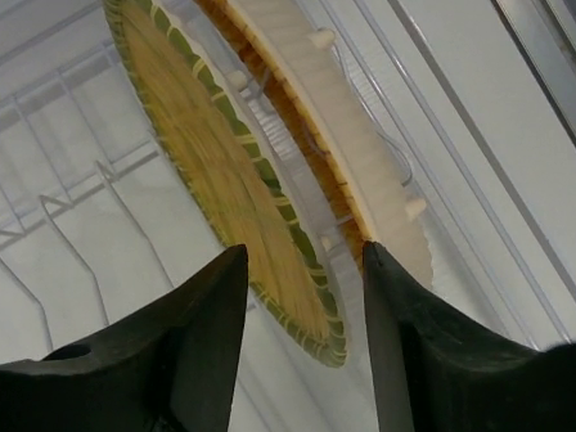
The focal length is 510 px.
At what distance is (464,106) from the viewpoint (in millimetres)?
317

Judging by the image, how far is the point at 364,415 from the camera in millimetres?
317

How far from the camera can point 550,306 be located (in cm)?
31.3

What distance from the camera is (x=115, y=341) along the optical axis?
0.083 meters

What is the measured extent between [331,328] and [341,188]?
5.0cm

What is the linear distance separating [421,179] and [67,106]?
8.97 inches

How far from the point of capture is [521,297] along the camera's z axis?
314 millimetres

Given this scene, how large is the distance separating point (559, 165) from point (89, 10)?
0.318 metres

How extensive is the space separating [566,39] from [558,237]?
131mm

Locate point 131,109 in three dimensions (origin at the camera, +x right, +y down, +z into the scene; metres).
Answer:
(-0.098, -0.067, 0.323)

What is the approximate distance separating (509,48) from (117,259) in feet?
0.930

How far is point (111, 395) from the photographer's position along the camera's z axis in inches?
2.29

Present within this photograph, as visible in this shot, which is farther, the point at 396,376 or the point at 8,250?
the point at 8,250

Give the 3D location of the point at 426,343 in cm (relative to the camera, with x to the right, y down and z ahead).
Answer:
(2.1, 1.9, 7.5)

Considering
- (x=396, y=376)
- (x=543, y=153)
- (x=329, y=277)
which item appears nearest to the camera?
(x=396, y=376)

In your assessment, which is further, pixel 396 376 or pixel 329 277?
pixel 329 277

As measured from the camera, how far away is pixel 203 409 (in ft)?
0.310

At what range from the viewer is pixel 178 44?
14.5 cm

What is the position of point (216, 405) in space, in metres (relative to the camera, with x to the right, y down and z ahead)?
(-0.014, 0.038, 0.106)

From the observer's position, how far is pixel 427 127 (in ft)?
1.042

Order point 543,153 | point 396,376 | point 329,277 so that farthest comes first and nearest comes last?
1. point 543,153
2. point 329,277
3. point 396,376

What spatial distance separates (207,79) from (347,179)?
6.7 centimetres
